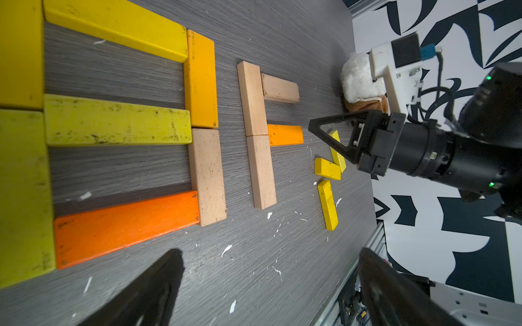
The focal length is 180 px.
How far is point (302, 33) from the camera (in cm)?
38.3
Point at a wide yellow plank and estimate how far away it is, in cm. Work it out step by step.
Location: (82, 121)
Opposite edges: (117, 102), (117, 144)
Span in the image = 144 − 102 = 42 px
Actual span ≈ 2.9 cm
Depth = focal length × actual span / span in the image = 180 × 2.9 / 42 = 12.4 cm
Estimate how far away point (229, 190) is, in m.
0.217
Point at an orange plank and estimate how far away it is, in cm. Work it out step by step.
Location: (93, 233)
Opposite edges: (122, 205), (130, 245)
Span in the image = √((130 − 122)² + (245 − 205)²) = 41 px
Actual span ≈ 2.8 cm
Depth = focal length × actual span / span in the image = 180 × 2.8 / 41 = 12.3 cm
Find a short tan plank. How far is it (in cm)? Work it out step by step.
Location: (205, 147)
Opposite edges: (190, 177), (223, 174)
Span in the image = √((223 − 190)² + (177 − 174)²) = 33 px
Actual span ≈ 3.2 cm
Depth = focal length × actual span / span in the image = 180 × 3.2 / 33 = 17.5 cm
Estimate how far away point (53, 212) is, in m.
0.117
